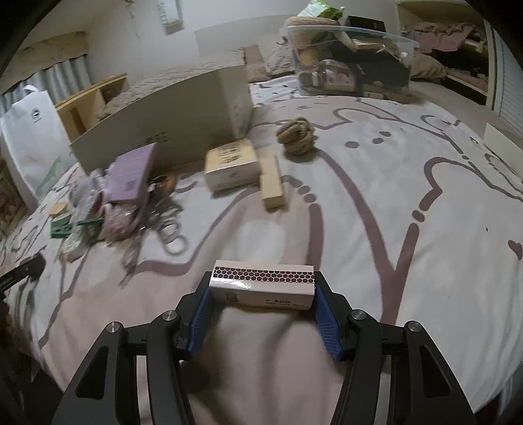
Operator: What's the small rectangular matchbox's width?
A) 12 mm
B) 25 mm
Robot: B
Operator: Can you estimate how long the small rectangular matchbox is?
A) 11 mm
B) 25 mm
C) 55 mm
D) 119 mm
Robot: C
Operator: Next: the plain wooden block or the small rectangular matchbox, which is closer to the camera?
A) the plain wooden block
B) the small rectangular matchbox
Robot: B
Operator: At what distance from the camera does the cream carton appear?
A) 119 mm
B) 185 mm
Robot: B
